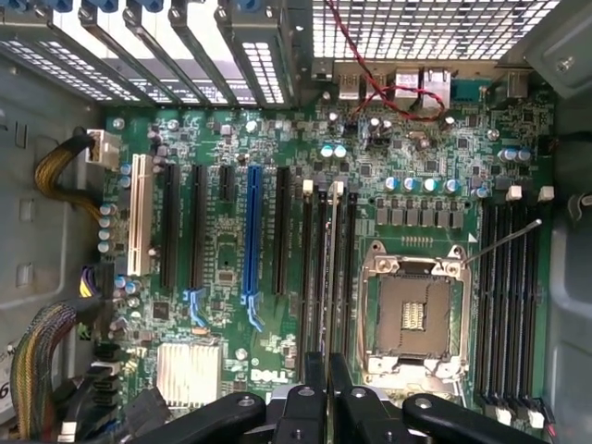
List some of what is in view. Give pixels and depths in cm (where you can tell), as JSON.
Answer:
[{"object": "bare socket", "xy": [412, 315], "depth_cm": 25.6}, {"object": "ram", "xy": [330, 268]}]

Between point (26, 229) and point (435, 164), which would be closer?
point (26, 229)

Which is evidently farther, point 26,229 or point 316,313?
point 316,313

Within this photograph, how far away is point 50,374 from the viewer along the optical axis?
7.74 inches

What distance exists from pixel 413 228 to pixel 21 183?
0.815ft

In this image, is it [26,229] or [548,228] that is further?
[548,228]

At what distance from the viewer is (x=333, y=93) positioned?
10.24 inches

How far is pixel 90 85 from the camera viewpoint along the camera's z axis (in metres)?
0.232

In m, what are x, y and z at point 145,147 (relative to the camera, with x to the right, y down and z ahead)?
(-0.111, -0.059, 0.270)

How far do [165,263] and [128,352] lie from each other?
7.6cm

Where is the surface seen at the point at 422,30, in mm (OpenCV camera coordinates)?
(66, -102, 188)

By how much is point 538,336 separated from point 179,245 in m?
0.262

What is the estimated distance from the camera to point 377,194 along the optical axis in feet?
0.851

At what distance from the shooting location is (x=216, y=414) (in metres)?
0.094

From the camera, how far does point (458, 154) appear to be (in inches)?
10.07

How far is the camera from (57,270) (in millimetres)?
240

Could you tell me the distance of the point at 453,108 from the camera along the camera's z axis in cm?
25.6

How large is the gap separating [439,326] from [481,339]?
28 millimetres
